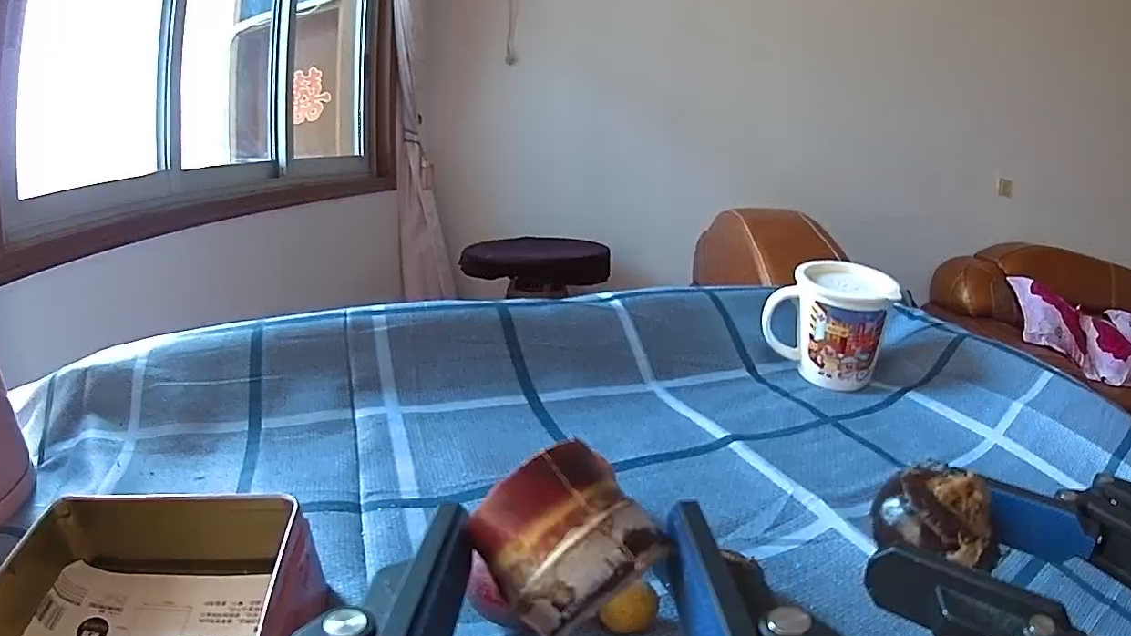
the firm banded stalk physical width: 31 mm
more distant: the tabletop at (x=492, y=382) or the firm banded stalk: The tabletop
